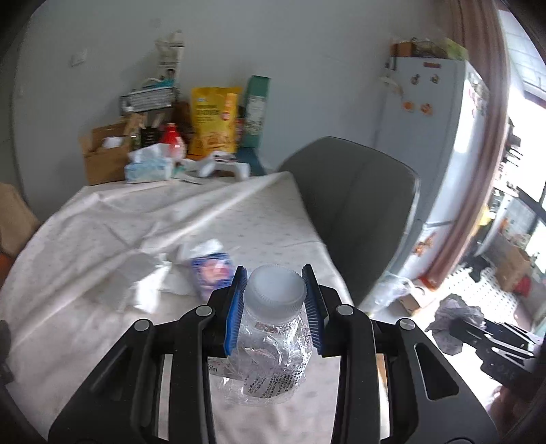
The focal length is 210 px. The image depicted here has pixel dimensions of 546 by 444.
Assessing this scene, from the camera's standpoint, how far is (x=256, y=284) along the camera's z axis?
10.4 centimetres

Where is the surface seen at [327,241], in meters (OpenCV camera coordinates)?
(0.167, 0.068, 0.624)

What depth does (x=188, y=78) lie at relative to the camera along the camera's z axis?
77.2 centimetres

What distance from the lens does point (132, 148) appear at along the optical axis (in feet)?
1.91

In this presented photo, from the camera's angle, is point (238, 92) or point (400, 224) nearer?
point (400, 224)

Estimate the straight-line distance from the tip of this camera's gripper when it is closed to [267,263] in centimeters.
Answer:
20.6

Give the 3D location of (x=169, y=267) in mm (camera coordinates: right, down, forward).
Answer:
(-144, 67, 260)

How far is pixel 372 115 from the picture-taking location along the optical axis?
1028mm

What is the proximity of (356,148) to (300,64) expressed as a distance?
0.62 m

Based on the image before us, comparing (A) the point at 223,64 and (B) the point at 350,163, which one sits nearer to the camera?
(B) the point at 350,163

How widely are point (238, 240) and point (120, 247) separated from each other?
222mm

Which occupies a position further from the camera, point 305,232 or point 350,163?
point 350,163

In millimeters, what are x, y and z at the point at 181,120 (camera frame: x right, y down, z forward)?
(-414, -447, 814)

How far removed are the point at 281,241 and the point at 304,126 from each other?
84.1 cm

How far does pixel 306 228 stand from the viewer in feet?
1.43

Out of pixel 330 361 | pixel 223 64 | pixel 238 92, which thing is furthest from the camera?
pixel 223 64

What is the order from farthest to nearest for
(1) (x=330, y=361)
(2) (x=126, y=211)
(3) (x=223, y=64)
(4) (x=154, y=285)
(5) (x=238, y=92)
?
(3) (x=223, y=64), (5) (x=238, y=92), (2) (x=126, y=211), (4) (x=154, y=285), (1) (x=330, y=361)

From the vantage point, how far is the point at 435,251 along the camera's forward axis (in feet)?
3.44

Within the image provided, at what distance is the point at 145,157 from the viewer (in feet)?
1.68

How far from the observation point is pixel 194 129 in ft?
2.46

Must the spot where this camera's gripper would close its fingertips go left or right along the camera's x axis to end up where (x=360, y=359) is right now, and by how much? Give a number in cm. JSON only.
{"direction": "right", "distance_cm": 2.6}

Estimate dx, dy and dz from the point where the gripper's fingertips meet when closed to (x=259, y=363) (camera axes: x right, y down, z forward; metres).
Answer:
(-0.008, 0.053, -0.025)

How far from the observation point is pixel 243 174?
0.58 metres

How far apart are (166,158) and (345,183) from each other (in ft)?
1.75

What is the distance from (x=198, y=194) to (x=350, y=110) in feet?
3.21

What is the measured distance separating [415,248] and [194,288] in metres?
1.09

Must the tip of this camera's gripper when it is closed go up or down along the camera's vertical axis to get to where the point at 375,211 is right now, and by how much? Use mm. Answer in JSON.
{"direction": "up", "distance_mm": 53}
